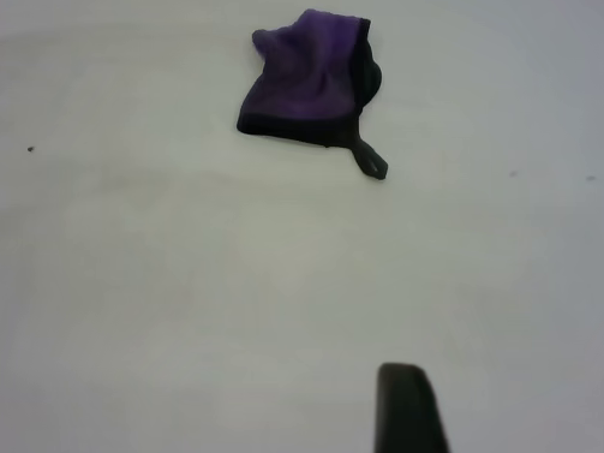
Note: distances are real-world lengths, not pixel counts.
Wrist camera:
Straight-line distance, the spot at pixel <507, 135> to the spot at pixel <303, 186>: 0.171 meters.
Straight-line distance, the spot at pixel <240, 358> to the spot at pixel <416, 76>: 0.282 meters.
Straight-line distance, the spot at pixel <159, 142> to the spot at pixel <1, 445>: 0.243 meters.
